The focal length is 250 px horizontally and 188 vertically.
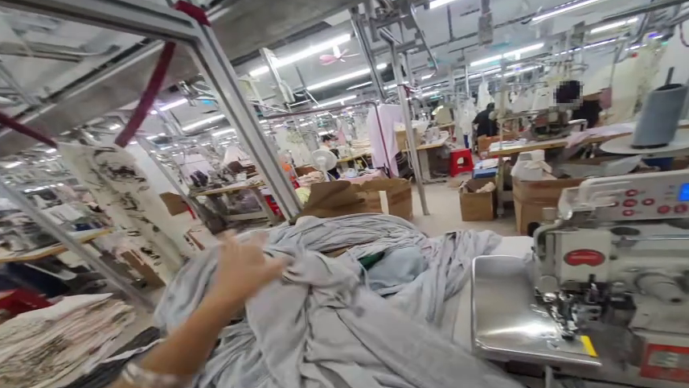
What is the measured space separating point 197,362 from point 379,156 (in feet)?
11.29

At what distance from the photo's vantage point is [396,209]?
86.95 inches

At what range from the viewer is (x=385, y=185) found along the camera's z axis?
2.14 m

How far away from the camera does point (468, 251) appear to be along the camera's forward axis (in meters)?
0.53

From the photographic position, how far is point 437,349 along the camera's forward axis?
0.30 metres

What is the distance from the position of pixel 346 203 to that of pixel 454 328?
552 millimetres

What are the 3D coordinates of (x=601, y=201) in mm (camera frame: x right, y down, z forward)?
(239, 8, 211)

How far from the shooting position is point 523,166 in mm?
1541

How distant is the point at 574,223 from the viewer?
0.22 metres

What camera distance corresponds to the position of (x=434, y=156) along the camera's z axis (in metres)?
3.83

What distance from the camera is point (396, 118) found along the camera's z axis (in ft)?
10.37

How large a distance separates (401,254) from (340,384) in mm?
350

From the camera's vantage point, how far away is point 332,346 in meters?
0.36

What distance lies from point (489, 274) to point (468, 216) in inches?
77.63

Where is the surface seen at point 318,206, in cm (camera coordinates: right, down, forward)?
(-7.5, 5.7, 80.3)

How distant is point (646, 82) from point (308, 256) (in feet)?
15.86

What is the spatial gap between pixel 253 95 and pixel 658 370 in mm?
3401

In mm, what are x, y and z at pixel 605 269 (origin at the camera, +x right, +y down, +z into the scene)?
(265, 98, 214)
